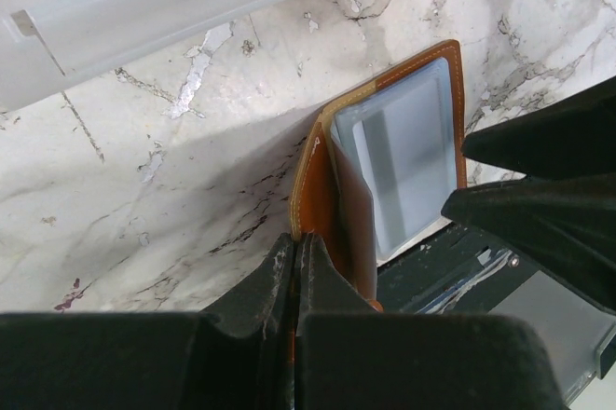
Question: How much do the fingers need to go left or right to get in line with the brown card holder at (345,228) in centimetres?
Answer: Right: 1.9 cm

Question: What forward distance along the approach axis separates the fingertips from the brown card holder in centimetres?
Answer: ~2.5 cm

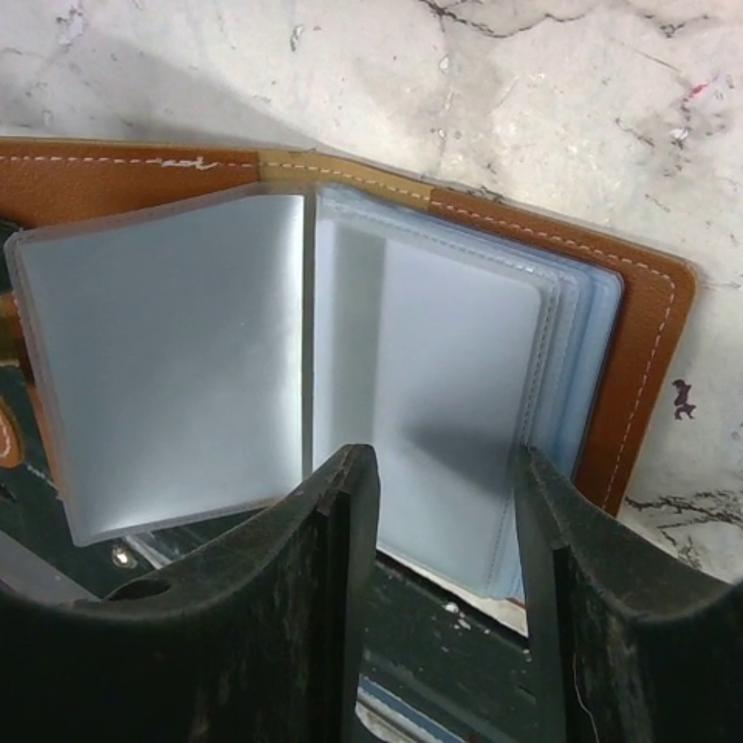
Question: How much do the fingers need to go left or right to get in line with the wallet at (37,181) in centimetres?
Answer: Left: 8.2 cm

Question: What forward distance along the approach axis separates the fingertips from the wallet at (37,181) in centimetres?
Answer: ~3.5 cm

